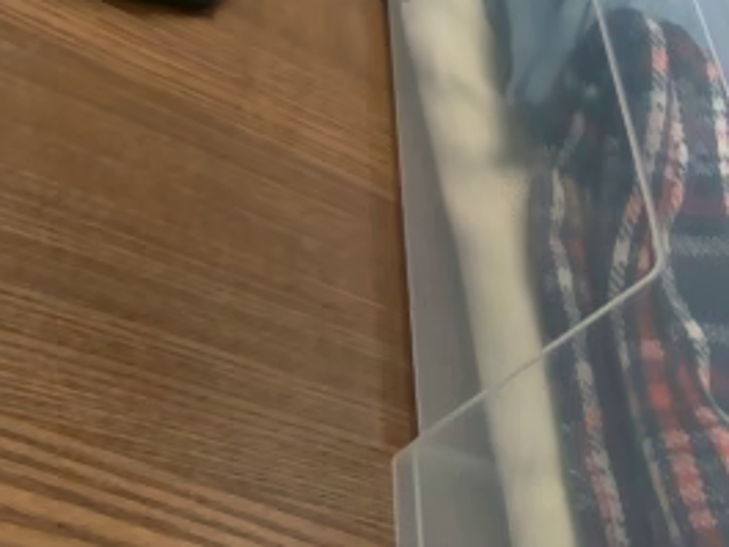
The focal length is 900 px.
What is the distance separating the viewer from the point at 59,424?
0.665 ft

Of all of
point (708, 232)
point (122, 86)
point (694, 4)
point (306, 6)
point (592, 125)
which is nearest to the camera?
point (708, 232)

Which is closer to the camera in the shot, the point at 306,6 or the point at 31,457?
the point at 31,457

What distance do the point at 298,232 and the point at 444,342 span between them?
5.6 centimetres

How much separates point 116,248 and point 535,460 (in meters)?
0.12

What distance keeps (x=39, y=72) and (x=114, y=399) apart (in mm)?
100

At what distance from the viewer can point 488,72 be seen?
0.28 m

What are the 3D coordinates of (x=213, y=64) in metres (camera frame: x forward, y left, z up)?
(0.292, 0.051, 0.069)

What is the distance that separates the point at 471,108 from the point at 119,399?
143mm

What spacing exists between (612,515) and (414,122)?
163 mm

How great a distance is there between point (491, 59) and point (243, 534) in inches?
6.33

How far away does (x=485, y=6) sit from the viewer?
293mm

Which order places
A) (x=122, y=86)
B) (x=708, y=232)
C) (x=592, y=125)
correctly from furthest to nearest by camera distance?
(x=122, y=86), (x=592, y=125), (x=708, y=232)

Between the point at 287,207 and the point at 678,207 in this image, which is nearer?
the point at 678,207

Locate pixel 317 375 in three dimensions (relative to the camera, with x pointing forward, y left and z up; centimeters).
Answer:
(25.7, 1.4, -2.9)

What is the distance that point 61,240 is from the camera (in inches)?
8.89

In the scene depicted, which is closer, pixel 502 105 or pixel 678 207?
pixel 678 207

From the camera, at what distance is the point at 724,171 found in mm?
179

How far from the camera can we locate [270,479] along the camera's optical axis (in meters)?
0.23

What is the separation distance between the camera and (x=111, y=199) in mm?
242

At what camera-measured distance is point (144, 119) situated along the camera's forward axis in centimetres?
26.2

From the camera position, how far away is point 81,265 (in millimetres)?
226

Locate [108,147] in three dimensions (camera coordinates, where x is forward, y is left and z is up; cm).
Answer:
(24.9, 7.4, 3.6)
